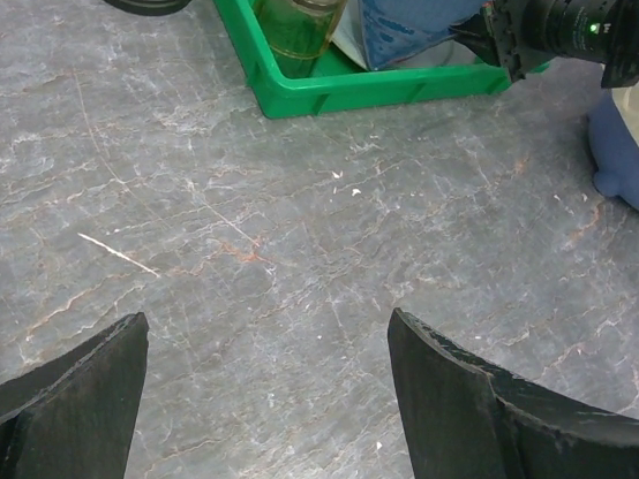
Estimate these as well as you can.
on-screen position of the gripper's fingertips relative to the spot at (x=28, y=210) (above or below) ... Below
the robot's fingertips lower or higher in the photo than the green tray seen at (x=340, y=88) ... Lower
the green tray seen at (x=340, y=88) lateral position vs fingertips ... Right: 6.3 centimetres
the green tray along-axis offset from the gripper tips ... 33.1 centimetres
